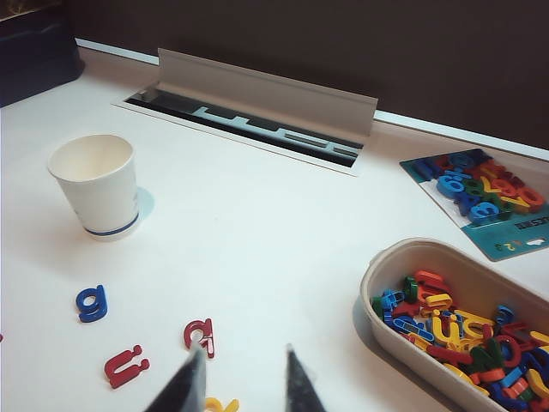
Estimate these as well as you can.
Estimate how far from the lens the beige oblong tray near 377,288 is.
0.326 meters

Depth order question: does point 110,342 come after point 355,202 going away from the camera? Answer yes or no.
No

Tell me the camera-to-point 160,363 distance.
0.299 meters

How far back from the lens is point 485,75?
0.493 meters

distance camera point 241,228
0.411 meters

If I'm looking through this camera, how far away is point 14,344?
0.305 meters

